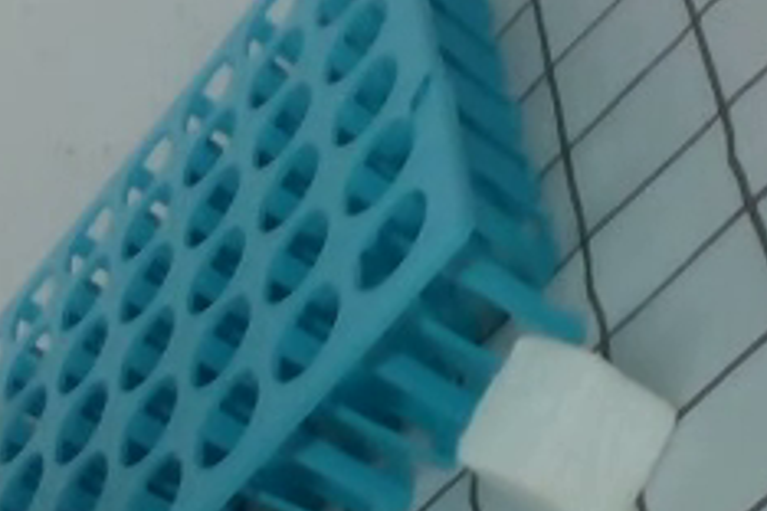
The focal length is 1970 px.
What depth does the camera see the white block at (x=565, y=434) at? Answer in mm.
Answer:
381 mm
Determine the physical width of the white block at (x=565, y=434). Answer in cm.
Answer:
3.6 cm
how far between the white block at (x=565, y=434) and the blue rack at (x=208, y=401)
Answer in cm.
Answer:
10.5 cm
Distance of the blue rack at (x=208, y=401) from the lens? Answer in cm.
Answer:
45.1 cm
